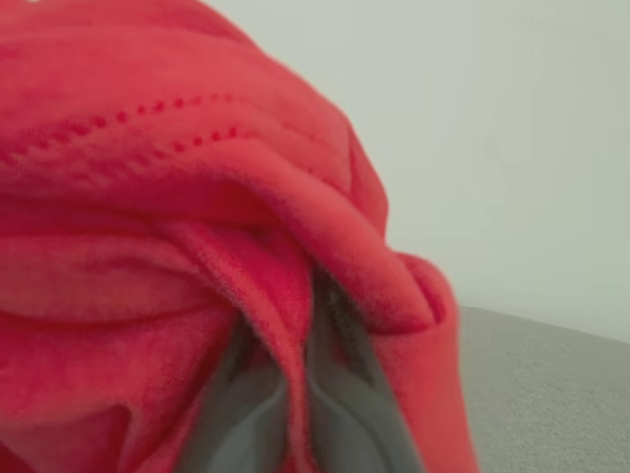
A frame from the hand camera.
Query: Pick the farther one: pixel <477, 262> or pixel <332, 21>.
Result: Pixel <477, 262> is the farther one.
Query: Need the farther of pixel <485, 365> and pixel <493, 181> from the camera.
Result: Pixel <493, 181>, I'd say.
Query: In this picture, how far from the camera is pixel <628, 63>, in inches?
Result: Close to 19.8 in.
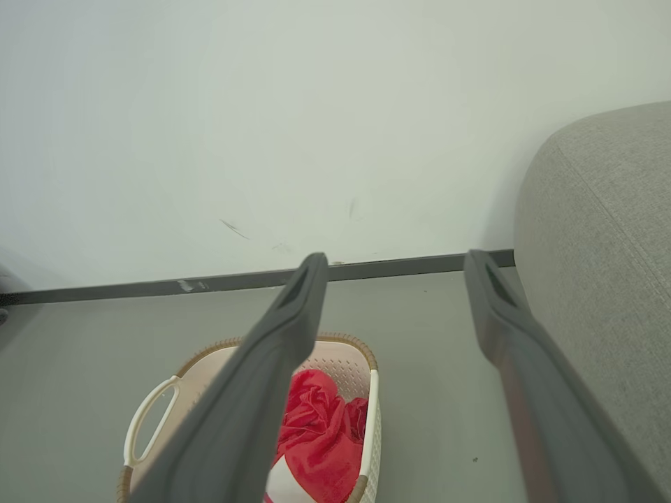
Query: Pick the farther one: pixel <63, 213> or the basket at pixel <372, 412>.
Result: Pixel <63, 213> is the farther one.
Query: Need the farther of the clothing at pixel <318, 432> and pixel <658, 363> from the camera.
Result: The clothing at pixel <318, 432>, I'd say.
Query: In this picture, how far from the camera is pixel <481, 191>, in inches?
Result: Close to 21.9 in.
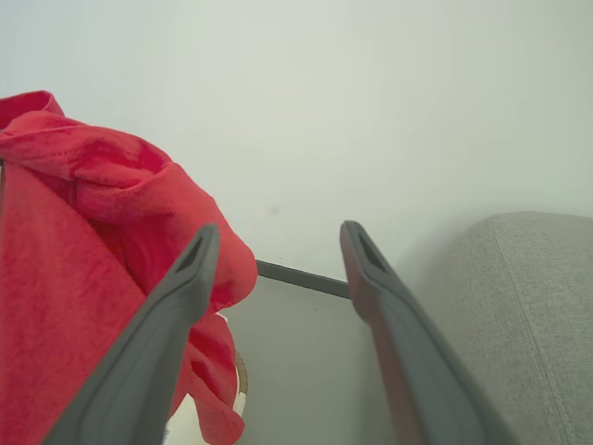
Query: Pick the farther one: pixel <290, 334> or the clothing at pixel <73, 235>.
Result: Pixel <290, 334> is the farther one.
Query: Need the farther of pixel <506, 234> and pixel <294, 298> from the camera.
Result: Pixel <294, 298>, I'd say.
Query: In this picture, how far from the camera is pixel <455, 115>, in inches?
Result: Close to 15.8 in.
